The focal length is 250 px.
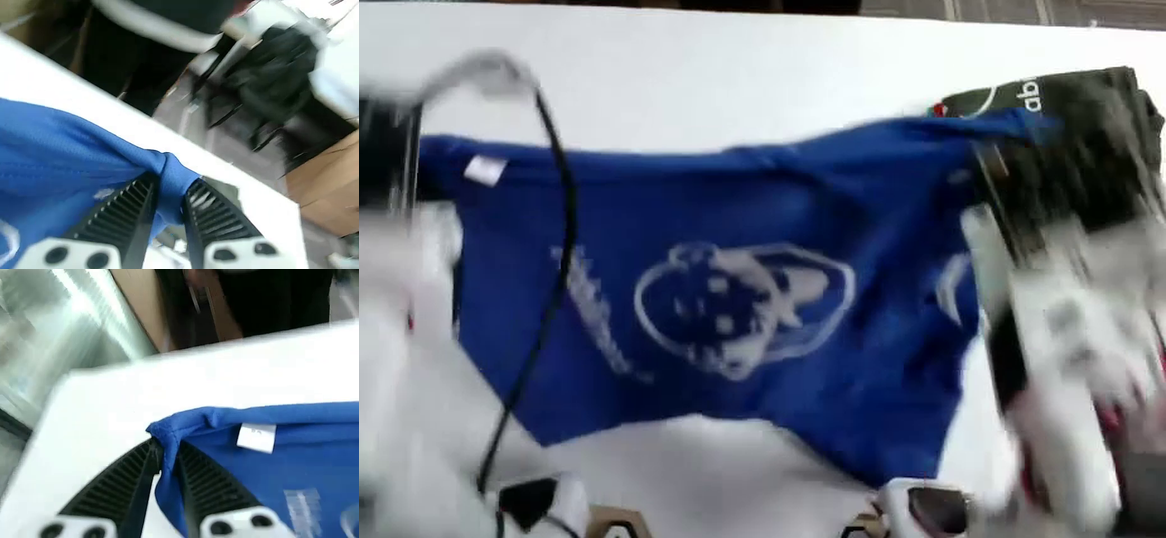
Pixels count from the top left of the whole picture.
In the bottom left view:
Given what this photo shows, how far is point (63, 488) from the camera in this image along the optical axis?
0.465 metres

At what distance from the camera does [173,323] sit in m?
1.880

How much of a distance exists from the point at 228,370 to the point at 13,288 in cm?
64.9

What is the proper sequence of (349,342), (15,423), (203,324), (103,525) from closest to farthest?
(103,525) → (349,342) → (15,423) → (203,324)

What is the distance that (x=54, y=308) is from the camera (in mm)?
832

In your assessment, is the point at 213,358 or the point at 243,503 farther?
the point at 213,358

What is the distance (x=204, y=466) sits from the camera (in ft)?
0.347

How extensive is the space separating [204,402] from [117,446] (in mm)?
185

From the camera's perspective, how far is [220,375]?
501mm

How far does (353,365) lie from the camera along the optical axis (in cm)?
42.5

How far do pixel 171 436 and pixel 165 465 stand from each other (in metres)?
0.014

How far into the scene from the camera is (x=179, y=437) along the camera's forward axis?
12.7cm

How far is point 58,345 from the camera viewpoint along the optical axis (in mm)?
817

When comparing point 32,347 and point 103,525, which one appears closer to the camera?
point 103,525

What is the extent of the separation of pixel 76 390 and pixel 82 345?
14.85 inches

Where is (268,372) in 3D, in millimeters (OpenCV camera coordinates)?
(166, -57, 470)

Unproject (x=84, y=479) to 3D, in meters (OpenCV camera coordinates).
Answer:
(-0.172, 0.138, 0.462)
